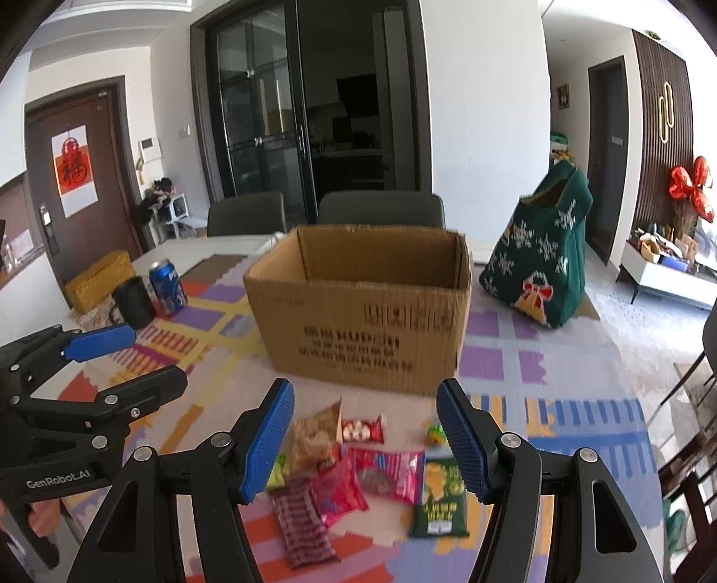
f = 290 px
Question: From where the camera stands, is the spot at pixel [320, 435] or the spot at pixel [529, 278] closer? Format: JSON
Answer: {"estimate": "spot at pixel [320, 435]"}

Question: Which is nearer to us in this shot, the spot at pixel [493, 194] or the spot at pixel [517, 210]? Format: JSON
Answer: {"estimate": "spot at pixel [517, 210]"}

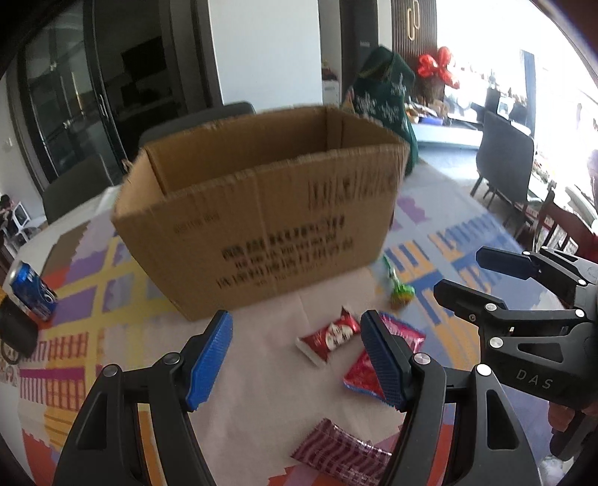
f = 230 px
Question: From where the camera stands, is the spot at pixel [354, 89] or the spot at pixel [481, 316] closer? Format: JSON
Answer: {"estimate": "spot at pixel [481, 316]"}

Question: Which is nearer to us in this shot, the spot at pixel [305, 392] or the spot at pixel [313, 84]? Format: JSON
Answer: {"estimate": "spot at pixel [305, 392]"}

